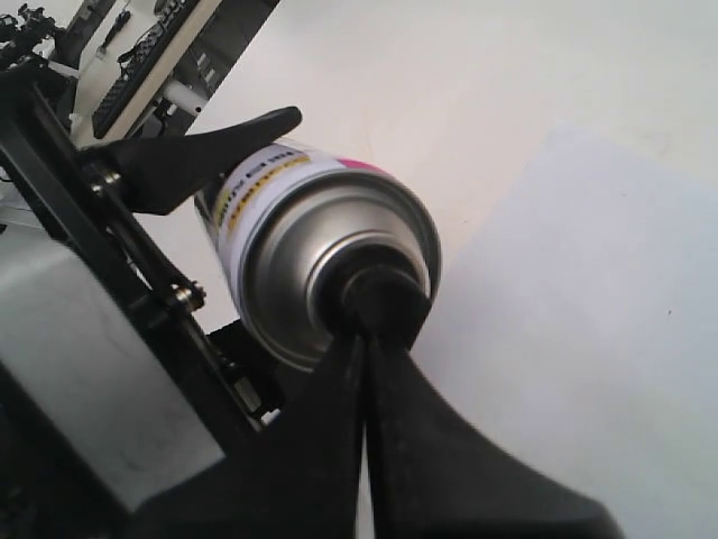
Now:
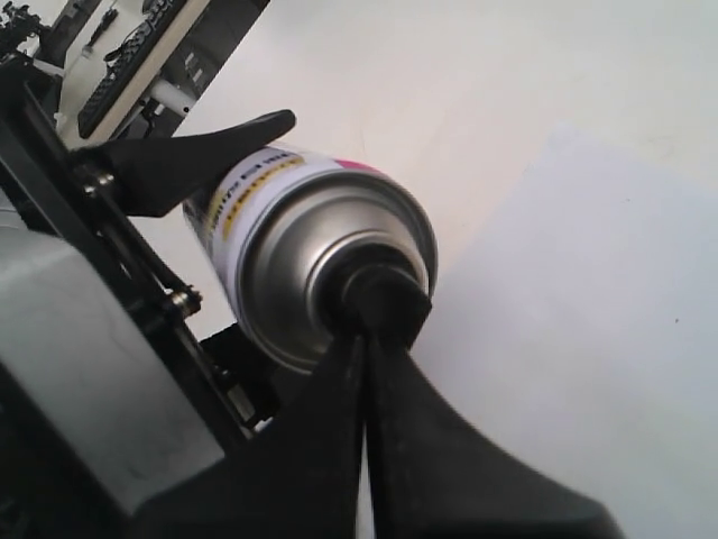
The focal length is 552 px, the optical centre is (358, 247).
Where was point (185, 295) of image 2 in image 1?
[189, 291]
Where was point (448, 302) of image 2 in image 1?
[450, 299]
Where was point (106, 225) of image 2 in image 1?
[113, 222]
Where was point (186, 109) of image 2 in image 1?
[198, 109]
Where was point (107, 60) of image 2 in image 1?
[120, 61]
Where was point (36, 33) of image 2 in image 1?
[51, 35]
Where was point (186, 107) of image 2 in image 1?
[198, 107]
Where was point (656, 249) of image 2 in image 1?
[655, 245]
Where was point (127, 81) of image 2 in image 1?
[140, 82]
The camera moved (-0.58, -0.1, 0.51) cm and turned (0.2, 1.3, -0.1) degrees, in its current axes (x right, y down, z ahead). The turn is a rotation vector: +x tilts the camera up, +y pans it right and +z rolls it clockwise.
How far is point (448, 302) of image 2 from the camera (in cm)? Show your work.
Match in image 1: (450, 299)
Lens distortion: small
Corrected for the turn = (450, 299) rotated by (-0.2, -1.3, 0.1) degrees = (437, 301)
Parallax in x = 437 - 448 = -11 px
Pixels from centre = 437 - 358 = 79 px
Depth = (focal length * move right - pixels from centre * move ahead) / parallax = (552 * (-0.58) - 79 * 0.51) / (-11) = (-320.16 - 40.29) / (-11) = -360.45 / (-11) = 32.8 cm
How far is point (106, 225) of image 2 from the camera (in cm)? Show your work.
Match in image 1: (113, 222)
Lens distortion: small
Corrected for the turn = (113, 222) rotated by (-0.2, -1.3, 0.1) degrees = (98, 223)
Parallax in x = 98 - 106 = -8 px, too small to triangulate
Estimated depth ~ 18.3 cm
